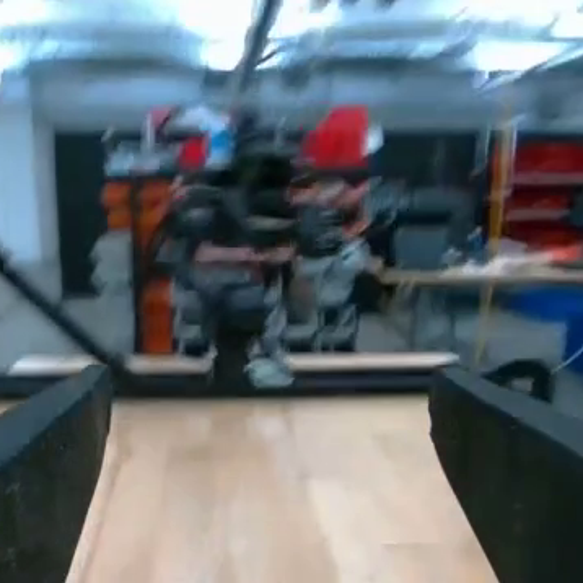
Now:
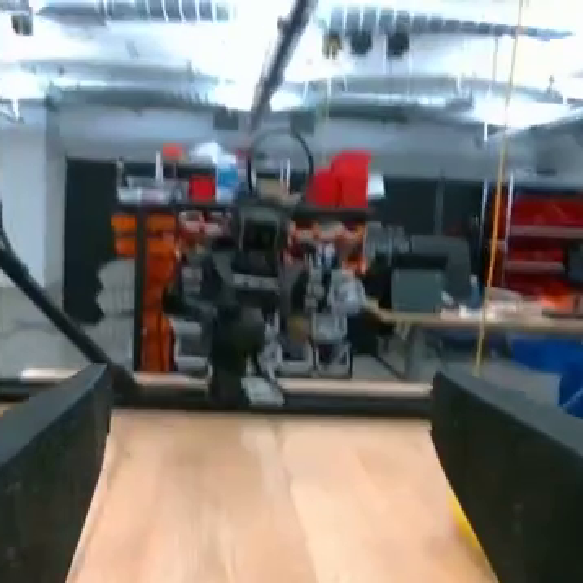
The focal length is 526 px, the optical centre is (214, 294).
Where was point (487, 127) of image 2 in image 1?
[487, 72]
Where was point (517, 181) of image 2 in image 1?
[520, 127]
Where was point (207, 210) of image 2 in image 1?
[201, 176]
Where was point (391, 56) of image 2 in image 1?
[382, 1]
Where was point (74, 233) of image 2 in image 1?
[67, 207]
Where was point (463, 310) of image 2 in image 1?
[469, 264]
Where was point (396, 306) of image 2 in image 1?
[401, 264]
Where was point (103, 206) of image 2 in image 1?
[94, 176]
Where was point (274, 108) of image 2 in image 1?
[264, 65]
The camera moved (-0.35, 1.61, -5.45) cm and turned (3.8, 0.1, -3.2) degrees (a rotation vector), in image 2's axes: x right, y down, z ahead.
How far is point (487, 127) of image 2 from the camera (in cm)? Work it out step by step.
Same point in image 1: (487, 72)
Lens distortion: small
Without the rotation = (487, 72) rotated by (-3.8, -0.1, 3.2) degrees = (490, 127)
Parallax in x = 490 − 487 = 3 px, too small to triangulate
Estimated depth ≈ 499.2 cm
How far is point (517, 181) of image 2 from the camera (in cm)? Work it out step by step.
Same point in image 1: (520, 127)
Lens distortion: small
Without the rotation = (520, 127) rotated by (-3.8, -0.1, 3.2) degrees = (521, 182)
Parallax in x = 521 − 517 = 4 px, too small to triangulate
Estimated depth ≈ 503.6 cm
